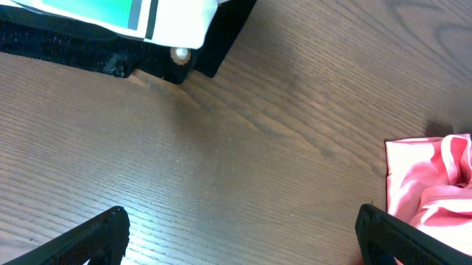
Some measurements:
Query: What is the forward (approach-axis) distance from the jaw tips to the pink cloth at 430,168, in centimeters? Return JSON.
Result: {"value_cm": 20.7}
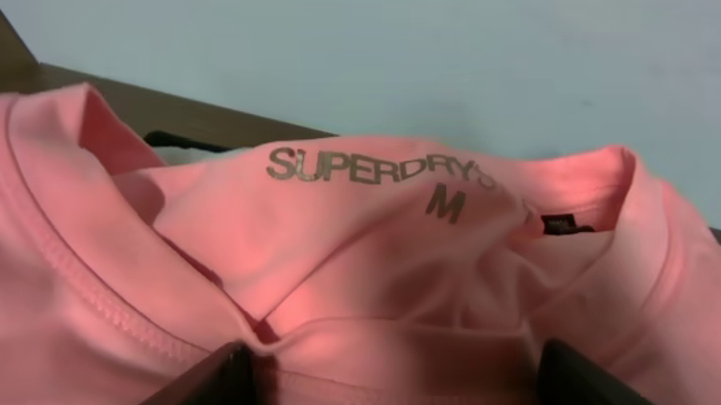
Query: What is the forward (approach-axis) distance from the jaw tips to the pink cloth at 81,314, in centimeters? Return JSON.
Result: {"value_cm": 1.0}
